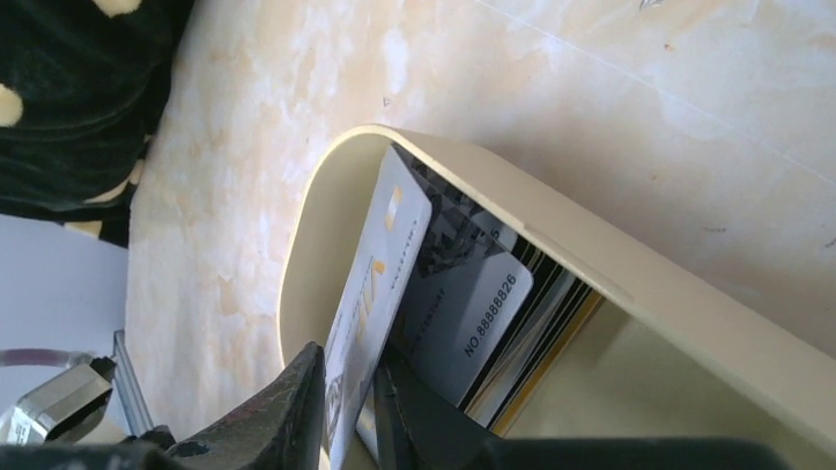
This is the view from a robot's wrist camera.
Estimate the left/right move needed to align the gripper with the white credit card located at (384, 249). Should be 0.4 inches right.
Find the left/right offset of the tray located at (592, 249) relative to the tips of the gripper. That's 1.9 inches right.
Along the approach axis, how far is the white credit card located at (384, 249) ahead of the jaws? 0.3 inches or so.
